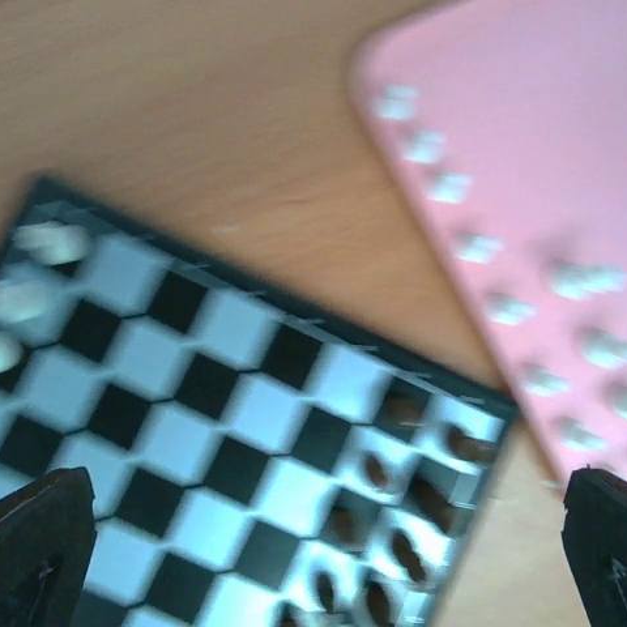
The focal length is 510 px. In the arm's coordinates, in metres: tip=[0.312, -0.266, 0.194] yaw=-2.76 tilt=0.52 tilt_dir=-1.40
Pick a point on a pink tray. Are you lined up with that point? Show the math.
Pink tray: pixel (593, 116)
Spot straight below the gripper: (292, 406)
Offset right in the picture: about 0.177 m
Offset up in the picture: about 0.165 m
Picture right, in the arm's axes = (cos(yaw), sin(yaw)) = (cos(-2.76), sin(-2.76)) = (-0.928, -0.372)
Picture up, in the arm's axes = (-sin(yaw), cos(yaw)) = (0.372, -0.928)
Move = offset right * picture right + offset up * picture up = 0.177 * (-0.928, -0.372) + 0.165 * (0.372, -0.928) = (-0.103, -0.219) m
Goal = tip + move = (0.312, -0.266) + (-0.103, -0.219) = (0.209, -0.485) m
Length of the move = sqrt((-0.103)^2 + (-0.219)^2) = 0.242 m
Lined up (within 0.02 m)? 0.242 >= 0.02, so no
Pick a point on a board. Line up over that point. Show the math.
Board: pixel (271, 451)
Spot straight below the gripper: (292, 406)
Offset right in the picture: about -0.011 m
Offset up in the picture: about -0.022 m
Picture right, in the arm's axes = (cos(yaw), sin(yaw)) = (cos(-2.76), sin(-2.76)) = (-0.928, -0.372)
Picture up, in the arm's axes = (-sin(yaw), cos(yaw)) = (0.372, -0.928)
Move = offset right * picture right + offset up * picture up = -0.011 * (-0.928, -0.372) + (-0.022) * (0.372, -0.928) = (0.002, 0.025) m
Goal = tip + move = (0.312, -0.266) + (0.002, 0.025) = (0.314, -0.241) m
Length of the move = sqrt(0.002^2 + 0.025^2) = 0.025 m
Lined up to begin with (within 0.02 m)? 0.025 >= 0.02, so no
